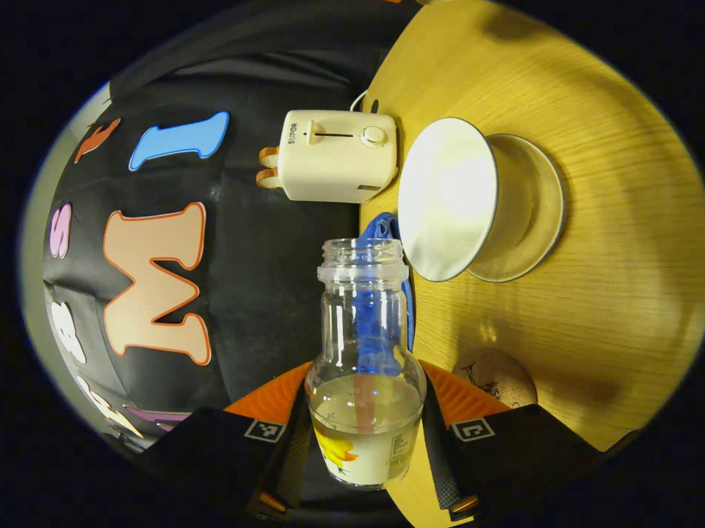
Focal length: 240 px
Depth of pixel (281, 336) from the viewer? -> 0.437 m.
How far off is pixel (289, 396) from whoever took this picture? -> 0.093 m.
camera to pixel (204, 337) distance pls -> 0.386 m.
What's the distance between pixel (355, 426) and pixel (382, 128)? -> 0.338 m.
i need the depth for pixel (313, 325) -> 0.455 m.
What's the length of the vector from pixel (313, 325) to pixel (289, 396)? -> 0.372 m.
Now determine: pixel (355, 426) or pixel (382, 128), which is farther from the camera? -> Pixel (382, 128).
What depth would a depth sensor at the camera report for pixel (454, 107)? -> 0.172 m.
